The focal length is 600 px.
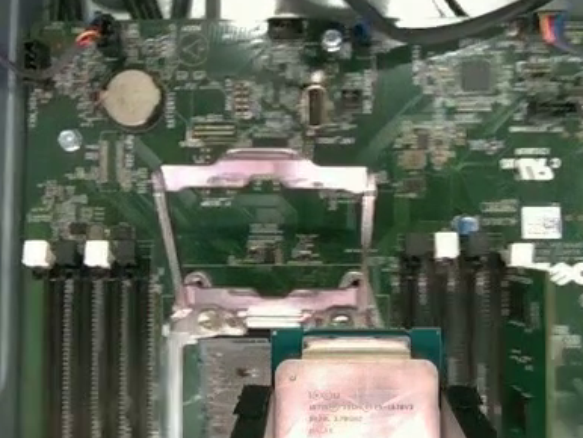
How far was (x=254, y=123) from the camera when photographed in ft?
0.70

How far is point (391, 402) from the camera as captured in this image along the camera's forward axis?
15.6 cm

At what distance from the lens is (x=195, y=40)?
216mm

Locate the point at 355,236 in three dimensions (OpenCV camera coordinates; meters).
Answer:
(0.023, 0.006, 0.212)

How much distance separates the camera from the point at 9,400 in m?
0.21

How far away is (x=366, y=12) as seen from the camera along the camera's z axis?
18.3 cm

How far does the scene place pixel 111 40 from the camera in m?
0.20

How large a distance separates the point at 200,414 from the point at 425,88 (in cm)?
13.9

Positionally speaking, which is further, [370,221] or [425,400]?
[370,221]

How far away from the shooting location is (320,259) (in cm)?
21.3

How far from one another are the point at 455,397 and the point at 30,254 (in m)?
0.14

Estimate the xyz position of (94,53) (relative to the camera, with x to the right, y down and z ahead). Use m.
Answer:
(-0.072, -0.060, 0.218)

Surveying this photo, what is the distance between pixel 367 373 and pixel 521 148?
0.10 metres

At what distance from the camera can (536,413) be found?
0.598 feet

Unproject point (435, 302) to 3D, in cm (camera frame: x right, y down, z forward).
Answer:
(5.0, 2.9, 20.8)

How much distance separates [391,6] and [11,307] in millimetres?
176

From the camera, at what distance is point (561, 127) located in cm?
20.8

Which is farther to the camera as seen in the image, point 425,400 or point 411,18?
point 411,18

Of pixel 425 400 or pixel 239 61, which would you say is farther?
pixel 239 61

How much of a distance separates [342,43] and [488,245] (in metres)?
0.09

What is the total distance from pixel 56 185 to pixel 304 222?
0.295 feet
